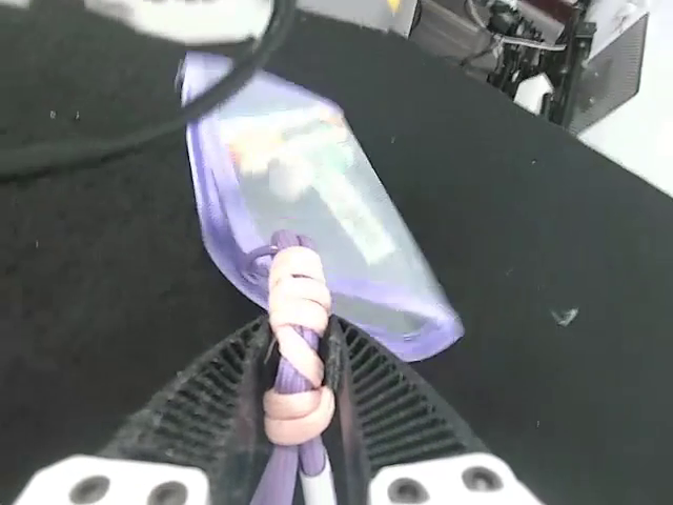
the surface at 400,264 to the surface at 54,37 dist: 32.1 centimeters
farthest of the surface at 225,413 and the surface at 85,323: The surface at 85,323
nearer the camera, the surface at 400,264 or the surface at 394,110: The surface at 400,264
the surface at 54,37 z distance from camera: 36.9 centimeters
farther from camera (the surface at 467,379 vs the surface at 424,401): The surface at 467,379
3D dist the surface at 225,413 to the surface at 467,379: 27.0 centimeters
